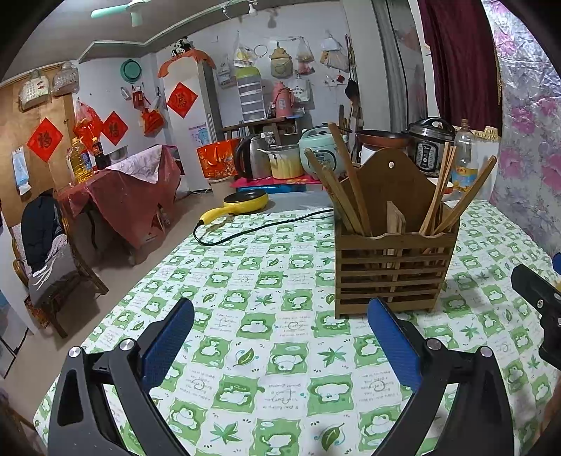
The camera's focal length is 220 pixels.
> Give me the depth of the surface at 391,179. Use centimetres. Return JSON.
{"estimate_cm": 22.4}
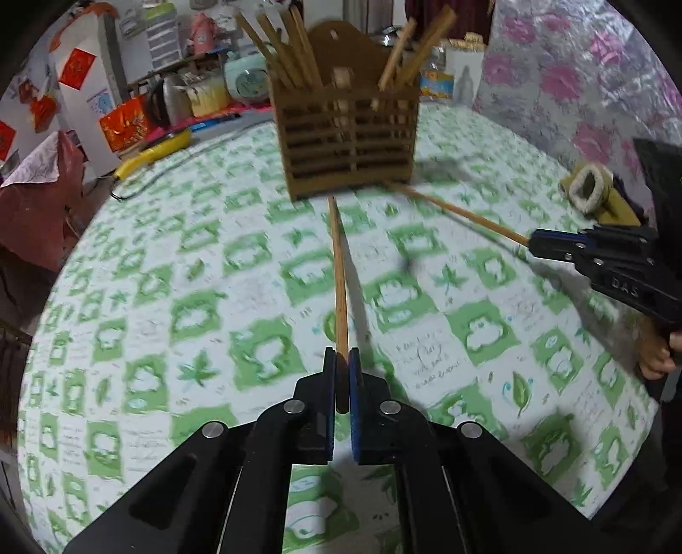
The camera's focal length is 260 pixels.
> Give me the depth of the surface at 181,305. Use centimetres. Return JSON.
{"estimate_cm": 17.4}
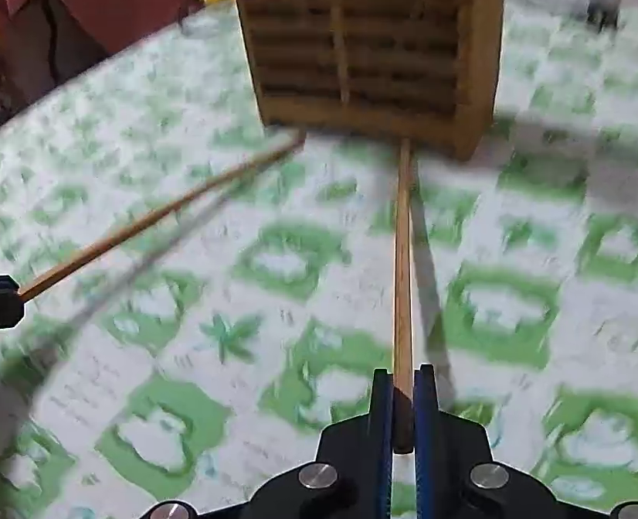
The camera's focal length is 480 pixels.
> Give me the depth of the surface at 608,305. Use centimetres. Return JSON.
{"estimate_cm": 15.5}
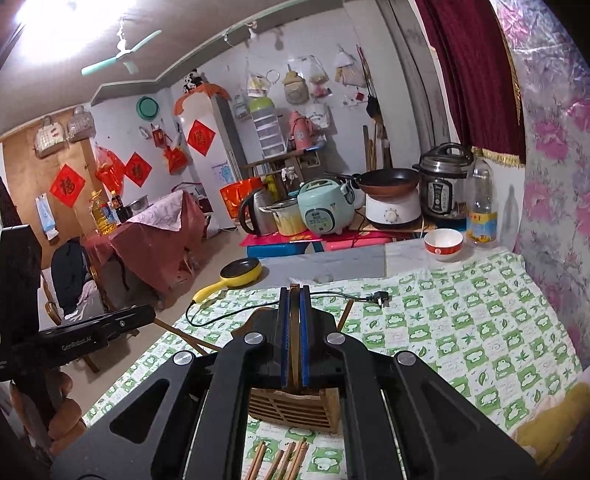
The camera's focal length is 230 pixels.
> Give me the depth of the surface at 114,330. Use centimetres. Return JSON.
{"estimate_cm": 11.9}
